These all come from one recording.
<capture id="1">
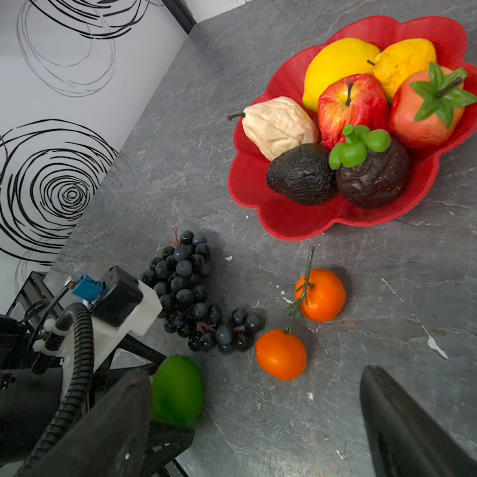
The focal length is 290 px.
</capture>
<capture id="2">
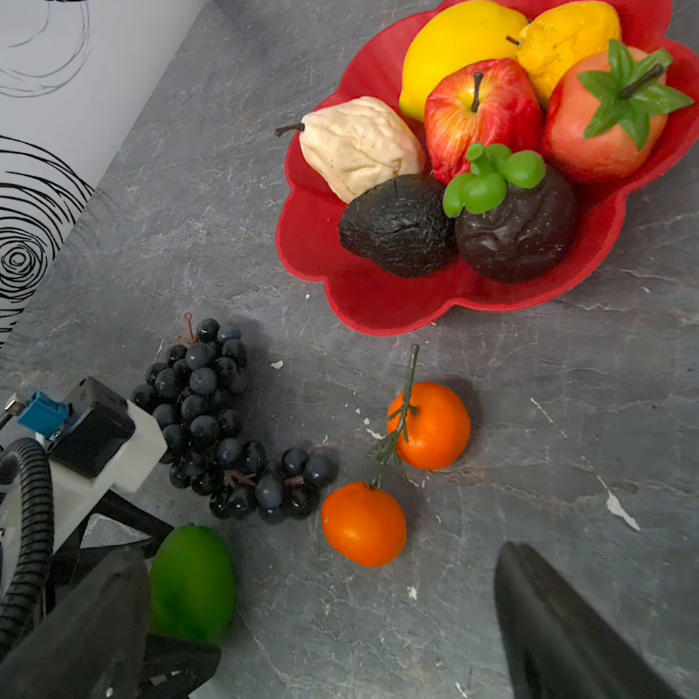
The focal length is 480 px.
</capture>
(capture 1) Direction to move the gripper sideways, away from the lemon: left.
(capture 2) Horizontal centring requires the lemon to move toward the left.
